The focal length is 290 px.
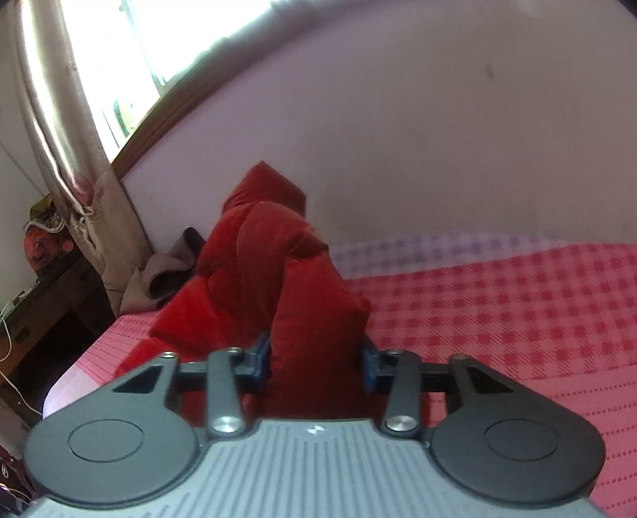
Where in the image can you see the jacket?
[271, 271]

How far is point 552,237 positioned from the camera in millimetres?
267

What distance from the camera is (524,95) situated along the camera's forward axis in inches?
9.18

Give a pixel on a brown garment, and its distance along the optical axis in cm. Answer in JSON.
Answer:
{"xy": [167, 275], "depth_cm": 66.5}

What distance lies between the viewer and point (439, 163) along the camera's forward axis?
332mm

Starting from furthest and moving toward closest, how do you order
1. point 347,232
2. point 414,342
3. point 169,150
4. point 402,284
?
point 169,150 > point 347,232 > point 402,284 > point 414,342

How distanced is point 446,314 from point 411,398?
24.3cm

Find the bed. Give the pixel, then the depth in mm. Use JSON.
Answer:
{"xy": [498, 319], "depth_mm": 238}

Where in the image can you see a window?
(159, 48)

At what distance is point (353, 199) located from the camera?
0.430 meters

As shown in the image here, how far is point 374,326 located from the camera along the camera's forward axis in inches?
12.55

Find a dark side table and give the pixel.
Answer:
(44,315)

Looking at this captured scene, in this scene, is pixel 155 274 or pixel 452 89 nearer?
pixel 452 89

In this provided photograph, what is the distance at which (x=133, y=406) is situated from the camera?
0.055 meters

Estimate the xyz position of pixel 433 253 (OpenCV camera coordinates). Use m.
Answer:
(0.152, -0.018, 0.357)

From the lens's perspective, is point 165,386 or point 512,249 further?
point 512,249

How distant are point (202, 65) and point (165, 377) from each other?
53.5cm

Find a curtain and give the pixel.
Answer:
(68, 152)

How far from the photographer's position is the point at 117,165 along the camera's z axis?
2.393 ft

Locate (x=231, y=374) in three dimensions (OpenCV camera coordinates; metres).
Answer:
(-0.023, 0.030, 0.077)

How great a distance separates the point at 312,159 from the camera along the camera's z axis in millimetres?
428

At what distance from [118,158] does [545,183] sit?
0.992 metres

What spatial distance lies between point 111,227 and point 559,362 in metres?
1.092
